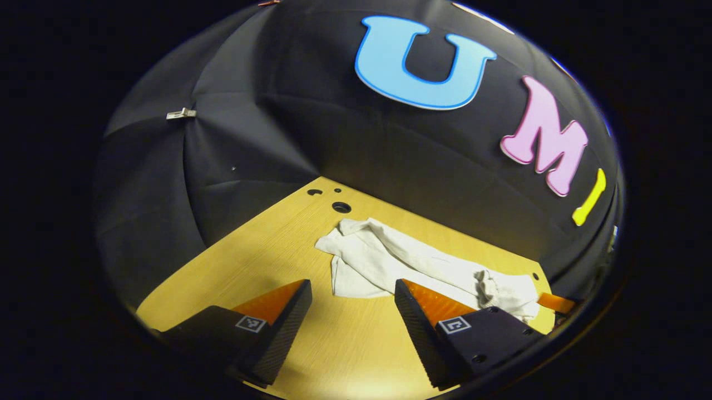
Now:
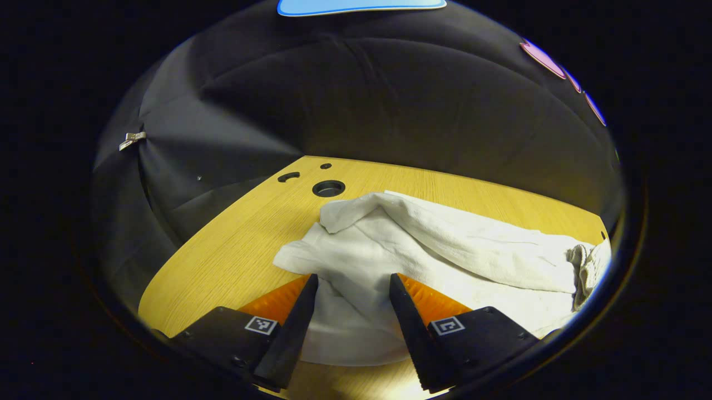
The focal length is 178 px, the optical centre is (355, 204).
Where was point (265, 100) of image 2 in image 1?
[315, 135]
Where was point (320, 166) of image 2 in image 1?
[334, 190]
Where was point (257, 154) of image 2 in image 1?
[291, 167]
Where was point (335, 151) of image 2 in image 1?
[344, 181]
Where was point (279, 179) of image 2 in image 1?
[308, 192]
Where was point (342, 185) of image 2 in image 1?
[349, 207]
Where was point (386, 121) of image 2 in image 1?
[385, 177]
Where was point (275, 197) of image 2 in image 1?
[309, 205]
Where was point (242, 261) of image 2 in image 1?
[296, 239]
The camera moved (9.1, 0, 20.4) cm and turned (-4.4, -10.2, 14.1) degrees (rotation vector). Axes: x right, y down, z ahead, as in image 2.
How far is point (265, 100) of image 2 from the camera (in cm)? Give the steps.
Same point in image 1: (315, 135)
Lens distortion: too large to triangulate
Depth by eye ≈ 26.0 cm
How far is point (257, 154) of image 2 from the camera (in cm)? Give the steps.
Same point in image 1: (291, 167)
Lens distortion: too large to triangulate
Depth by eye ≈ 36.3 cm
